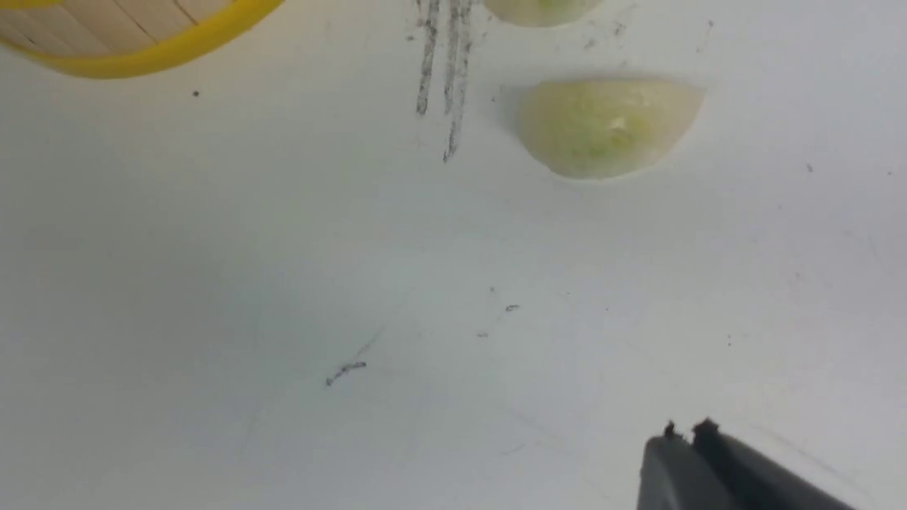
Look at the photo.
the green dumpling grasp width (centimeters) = 3.2
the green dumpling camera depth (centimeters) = 22.8
